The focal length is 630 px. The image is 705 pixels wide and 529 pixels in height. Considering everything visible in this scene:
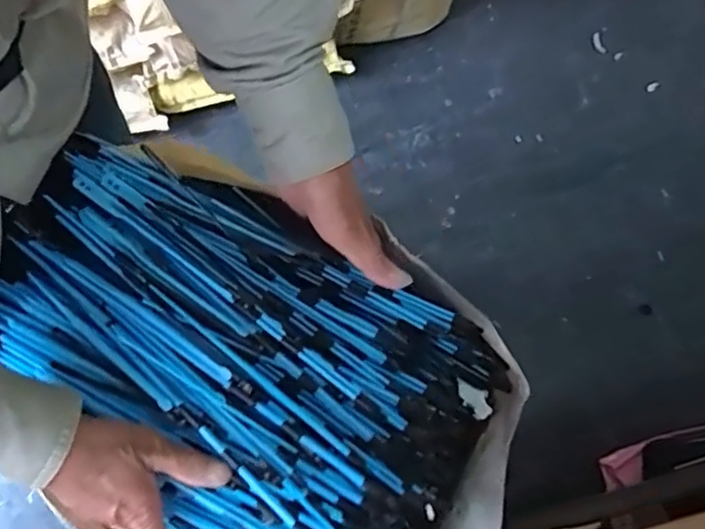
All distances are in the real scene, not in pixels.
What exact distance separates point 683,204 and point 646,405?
43.4cm

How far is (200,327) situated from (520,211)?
990mm

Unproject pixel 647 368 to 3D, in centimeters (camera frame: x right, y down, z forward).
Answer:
(52.2, 19.6, 119.0)

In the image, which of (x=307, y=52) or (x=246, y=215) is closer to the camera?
(x=307, y=52)

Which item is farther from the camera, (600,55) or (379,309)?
(600,55)

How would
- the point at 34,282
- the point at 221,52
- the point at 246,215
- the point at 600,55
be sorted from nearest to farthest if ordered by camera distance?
the point at 221,52 < the point at 34,282 < the point at 246,215 < the point at 600,55

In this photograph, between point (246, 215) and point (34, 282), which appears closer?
point (34, 282)

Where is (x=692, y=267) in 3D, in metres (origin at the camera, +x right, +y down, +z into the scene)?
(0.634, 0.015, 1.282)

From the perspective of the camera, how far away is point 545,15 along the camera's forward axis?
1.696 metres

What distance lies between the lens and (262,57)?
37.1 centimetres

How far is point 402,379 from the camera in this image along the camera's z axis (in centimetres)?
43.9

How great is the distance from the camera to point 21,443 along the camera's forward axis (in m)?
0.327

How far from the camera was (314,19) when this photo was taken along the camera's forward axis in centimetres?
37.0

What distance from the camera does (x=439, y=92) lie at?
137.6 centimetres

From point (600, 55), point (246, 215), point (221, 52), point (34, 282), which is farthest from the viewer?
point (600, 55)

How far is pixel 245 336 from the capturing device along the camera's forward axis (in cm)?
41.4

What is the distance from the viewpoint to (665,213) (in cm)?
132.8

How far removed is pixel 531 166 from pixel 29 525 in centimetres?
114.8

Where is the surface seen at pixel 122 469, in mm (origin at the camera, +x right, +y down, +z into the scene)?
(-141, 125, 360)

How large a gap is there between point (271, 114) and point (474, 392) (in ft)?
0.861

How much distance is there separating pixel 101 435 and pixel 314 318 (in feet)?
0.535

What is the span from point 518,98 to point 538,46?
0.224m

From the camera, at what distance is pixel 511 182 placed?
4.339 feet
